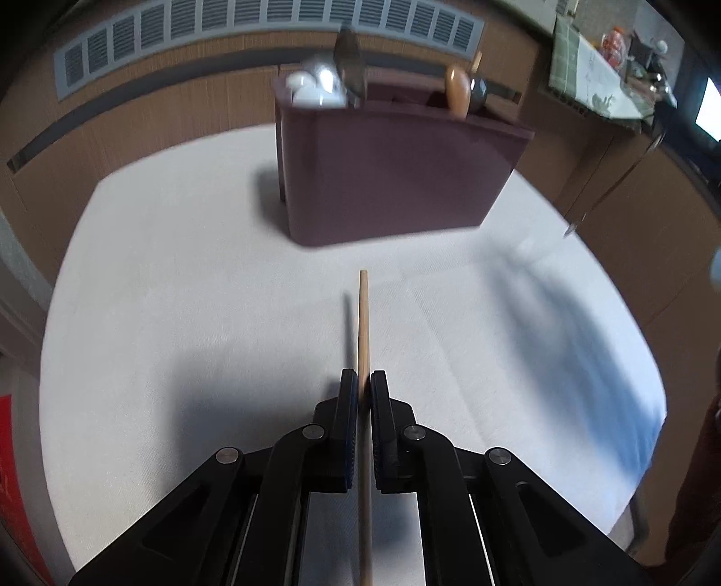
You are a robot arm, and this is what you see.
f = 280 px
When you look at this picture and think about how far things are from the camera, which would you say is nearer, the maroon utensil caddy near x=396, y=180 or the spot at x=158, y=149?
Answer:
the maroon utensil caddy near x=396, y=180
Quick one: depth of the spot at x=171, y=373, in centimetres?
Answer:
about 12.7 centimetres
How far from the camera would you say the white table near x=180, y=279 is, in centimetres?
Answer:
about 16.0 centimetres
